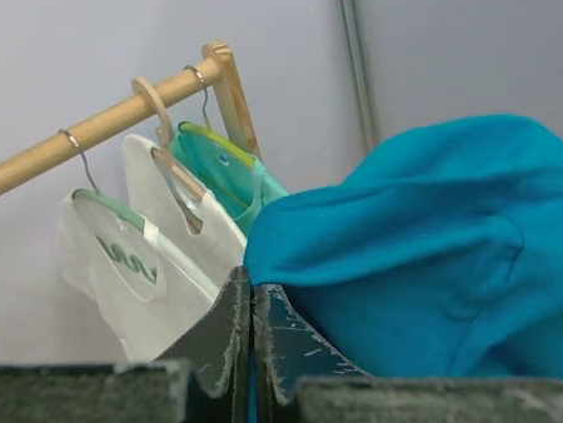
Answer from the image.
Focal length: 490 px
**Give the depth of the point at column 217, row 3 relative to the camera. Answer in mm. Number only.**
814

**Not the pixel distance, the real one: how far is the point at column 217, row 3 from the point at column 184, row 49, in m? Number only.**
0.09

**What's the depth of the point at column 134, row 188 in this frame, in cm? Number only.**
79

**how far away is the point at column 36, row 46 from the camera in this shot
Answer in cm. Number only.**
69

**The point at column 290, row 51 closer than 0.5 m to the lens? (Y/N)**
N

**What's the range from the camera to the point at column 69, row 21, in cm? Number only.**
70

